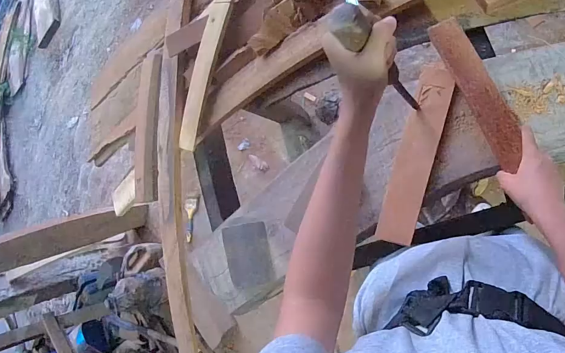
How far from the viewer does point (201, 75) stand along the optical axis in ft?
2.275

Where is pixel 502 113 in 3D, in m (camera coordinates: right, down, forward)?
(0.259, -0.089, 0.399)

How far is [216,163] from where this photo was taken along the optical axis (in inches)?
30.15

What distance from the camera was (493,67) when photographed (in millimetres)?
452

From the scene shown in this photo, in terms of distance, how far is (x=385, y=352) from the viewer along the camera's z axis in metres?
0.263

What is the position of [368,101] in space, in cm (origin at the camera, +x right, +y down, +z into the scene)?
(7.6, -7.1, 33.9)

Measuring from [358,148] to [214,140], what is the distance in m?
0.477

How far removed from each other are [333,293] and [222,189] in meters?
0.464

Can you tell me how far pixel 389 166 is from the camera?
0.501m

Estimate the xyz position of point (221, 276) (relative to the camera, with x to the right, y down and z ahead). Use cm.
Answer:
(-11.0, 16.4, 62.4)

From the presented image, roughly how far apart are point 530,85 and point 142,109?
0.743 metres

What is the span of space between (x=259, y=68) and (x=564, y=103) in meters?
0.502

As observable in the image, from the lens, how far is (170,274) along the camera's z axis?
702 mm

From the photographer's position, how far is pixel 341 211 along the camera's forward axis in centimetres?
34.8

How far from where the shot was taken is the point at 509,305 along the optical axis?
0.275m

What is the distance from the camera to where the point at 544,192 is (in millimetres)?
336
